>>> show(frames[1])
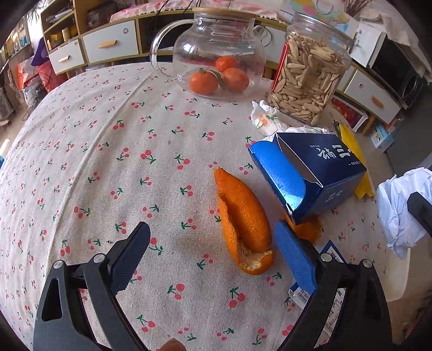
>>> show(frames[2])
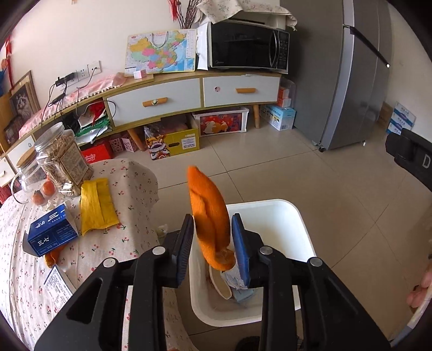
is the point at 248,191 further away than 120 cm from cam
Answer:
No
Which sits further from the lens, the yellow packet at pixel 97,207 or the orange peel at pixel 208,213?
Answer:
The yellow packet
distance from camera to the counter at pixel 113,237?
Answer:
23 cm
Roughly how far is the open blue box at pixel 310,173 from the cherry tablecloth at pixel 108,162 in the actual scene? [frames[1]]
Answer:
18 cm
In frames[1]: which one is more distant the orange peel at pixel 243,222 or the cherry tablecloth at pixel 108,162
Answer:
The cherry tablecloth
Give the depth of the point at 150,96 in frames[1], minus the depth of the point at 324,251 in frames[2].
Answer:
-28 cm
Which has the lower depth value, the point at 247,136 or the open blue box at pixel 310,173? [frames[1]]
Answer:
The open blue box at pixel 310,173
